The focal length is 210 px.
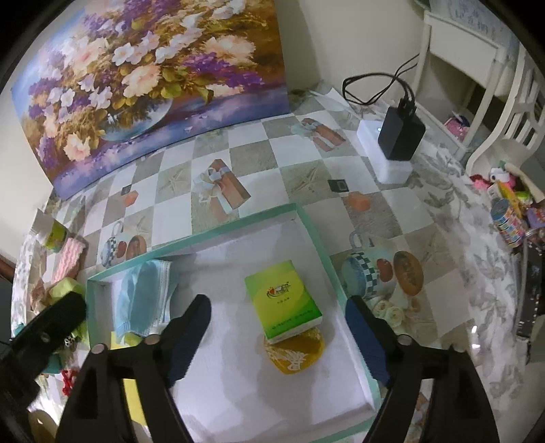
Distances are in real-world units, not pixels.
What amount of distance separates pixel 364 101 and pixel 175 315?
1.709 ft

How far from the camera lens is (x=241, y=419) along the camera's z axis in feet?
0.483

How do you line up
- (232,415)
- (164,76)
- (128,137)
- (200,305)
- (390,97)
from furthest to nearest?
1. (390,97)
2. (128,137)
3. (164,76)
4. (232,415)
5. (200,305)

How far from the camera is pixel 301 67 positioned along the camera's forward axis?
0.332m

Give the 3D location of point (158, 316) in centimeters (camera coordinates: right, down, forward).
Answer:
(-11.8, 7.7, 17.7)

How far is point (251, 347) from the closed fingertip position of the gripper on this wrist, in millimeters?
86

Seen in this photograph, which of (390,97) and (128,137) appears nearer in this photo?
(128,137)

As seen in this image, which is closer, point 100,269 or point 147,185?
point 100,269

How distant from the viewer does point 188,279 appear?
213 mm

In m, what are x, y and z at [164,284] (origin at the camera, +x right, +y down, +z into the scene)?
(-0.116, 0.046, 0.193)

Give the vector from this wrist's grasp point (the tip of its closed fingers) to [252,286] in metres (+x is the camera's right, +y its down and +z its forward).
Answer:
(-0.021, 0.003, 0.050)

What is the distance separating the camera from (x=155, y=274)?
19.7 centimetres

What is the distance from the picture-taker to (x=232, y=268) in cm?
21.5

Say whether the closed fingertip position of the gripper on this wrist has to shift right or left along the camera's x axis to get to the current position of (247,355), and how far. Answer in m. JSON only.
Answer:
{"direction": "left", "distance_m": 0.029}

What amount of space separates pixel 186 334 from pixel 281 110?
1.231 ft

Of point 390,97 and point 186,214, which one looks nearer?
point 186,214

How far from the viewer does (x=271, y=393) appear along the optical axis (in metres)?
0.159

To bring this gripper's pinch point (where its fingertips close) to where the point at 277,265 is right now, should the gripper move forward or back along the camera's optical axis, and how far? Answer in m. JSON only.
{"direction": "forward", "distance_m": 0.061}

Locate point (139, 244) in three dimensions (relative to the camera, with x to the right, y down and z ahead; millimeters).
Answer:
(-187, 6, 242)

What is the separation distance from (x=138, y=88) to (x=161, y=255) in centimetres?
29.8

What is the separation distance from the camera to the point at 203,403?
0.508 feet

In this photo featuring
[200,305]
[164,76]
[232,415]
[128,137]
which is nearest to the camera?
[200,305]

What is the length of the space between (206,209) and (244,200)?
50 millimetres

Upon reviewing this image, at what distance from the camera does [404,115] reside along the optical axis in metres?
0.176

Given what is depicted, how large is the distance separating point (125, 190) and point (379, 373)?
1.326 feet

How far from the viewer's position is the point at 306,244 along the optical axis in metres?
0.218

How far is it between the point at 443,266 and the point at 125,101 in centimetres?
54.9
